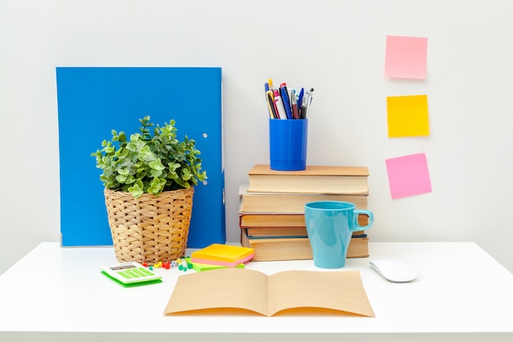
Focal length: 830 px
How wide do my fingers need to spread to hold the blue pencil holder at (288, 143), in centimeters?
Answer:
6.6 cm
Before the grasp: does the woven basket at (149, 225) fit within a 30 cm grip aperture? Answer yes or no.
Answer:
yes
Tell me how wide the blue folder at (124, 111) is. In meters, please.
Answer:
0.316 m
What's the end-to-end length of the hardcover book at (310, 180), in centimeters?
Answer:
20.3 cm
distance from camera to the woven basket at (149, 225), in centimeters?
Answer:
137.6 cm
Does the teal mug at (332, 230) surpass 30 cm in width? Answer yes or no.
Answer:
no
